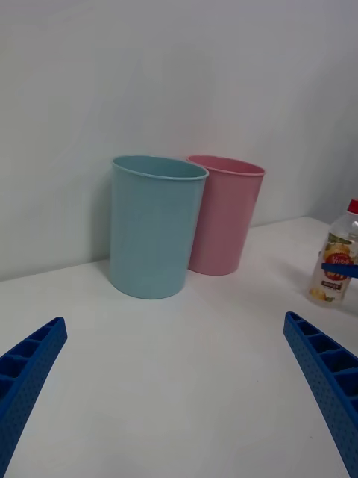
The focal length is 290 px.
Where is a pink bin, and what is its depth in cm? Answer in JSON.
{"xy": [230, 195], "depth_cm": 53.6}
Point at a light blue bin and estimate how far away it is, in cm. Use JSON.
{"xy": [154, 214], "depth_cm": 43.6}
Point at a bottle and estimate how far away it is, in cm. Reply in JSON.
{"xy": [342, 241], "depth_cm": 52.0}
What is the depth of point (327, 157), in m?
0.970
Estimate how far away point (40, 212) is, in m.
0.497
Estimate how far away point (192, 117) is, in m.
0.606
